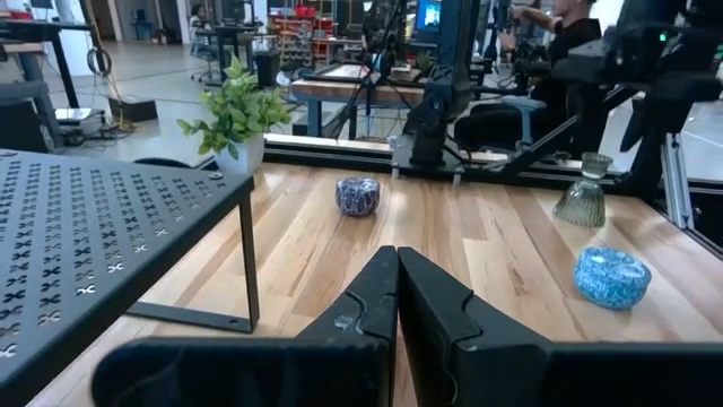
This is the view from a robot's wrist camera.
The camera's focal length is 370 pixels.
Operator: Range to the surface at [158, 93]?
Robot: 4.12 meters
Operator: Farther one, the surface at [149, 132] or the surface at [189, 102]?
Robot: the surface at [189, 102]
Operator: What distance is the surface at [33, 105] from the camera at?
Robot: 2.74 meters
Operator: Is it more than 7 meters from the camera to the surface at [64, 61]? Yes or no?
Robot: no
Operator: If I'm looking through this camera, how far away is the surface at [506, 289]?
Robot: 0.39 meters
Operator: what depth is the surface at [267, 233] at
Robot: 0.46 meters
Operator: Give an estimate of the distance between the surface at [506, 289] and the surface at [267, 233].
Robot: 0.29 meters
